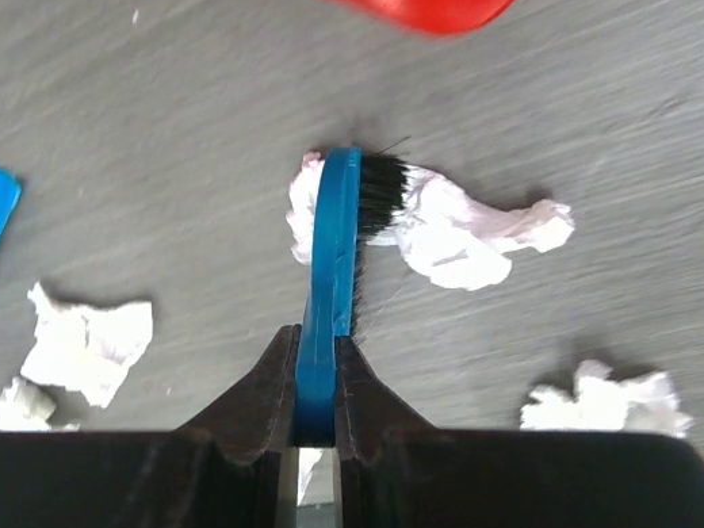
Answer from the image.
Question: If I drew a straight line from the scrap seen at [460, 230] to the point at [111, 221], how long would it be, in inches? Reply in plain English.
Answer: Straight-line distance, the scrap seen at [460, 230] to the point at [111, 221]: 6.8 in.

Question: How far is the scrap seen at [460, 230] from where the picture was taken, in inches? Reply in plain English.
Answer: Looking through the camera, the scrap seen at [460, 230] is about 8.7 in away.

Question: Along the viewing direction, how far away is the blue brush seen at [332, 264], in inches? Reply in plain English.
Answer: In this image, the depth of the blue brush seen at [332, 264] is roughly 5.7 in.

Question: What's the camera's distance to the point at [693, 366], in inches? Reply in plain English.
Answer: From the viewpoint of this photo, the point at [693, 366] is 9.8 in away.

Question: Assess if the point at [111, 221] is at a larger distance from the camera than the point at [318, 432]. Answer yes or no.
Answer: Yes.

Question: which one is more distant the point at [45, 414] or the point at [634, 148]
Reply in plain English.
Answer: Looking at the point at [45, 414] and the point at [634, 148], the one further back is the point at [45, 414].

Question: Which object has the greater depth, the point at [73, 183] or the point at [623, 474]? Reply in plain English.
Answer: Of the point at [73, 183] and the point at [623, 474], the one with the larger depth is the point at [73, 183].

